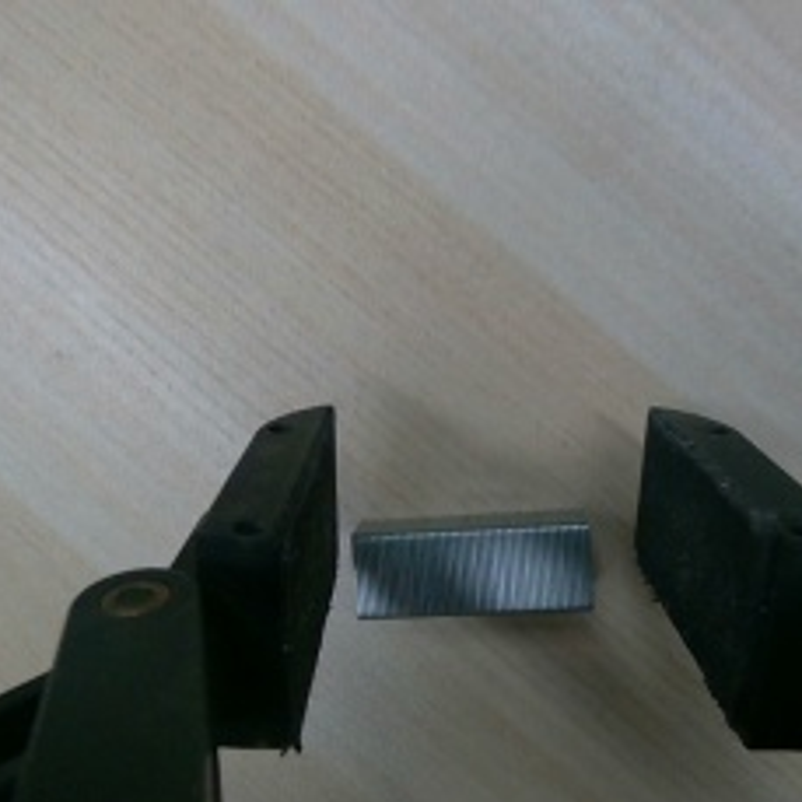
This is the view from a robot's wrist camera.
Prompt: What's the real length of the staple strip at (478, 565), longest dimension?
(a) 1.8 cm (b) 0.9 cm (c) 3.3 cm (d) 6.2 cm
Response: (c)

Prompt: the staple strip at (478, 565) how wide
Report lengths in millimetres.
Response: 14 mm

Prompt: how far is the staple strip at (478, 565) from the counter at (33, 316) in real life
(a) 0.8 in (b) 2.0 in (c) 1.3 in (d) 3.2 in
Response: (d)

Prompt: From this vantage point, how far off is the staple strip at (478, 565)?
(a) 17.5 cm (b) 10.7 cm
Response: (b)

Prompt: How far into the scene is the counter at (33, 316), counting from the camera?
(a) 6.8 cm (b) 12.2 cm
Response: (b)

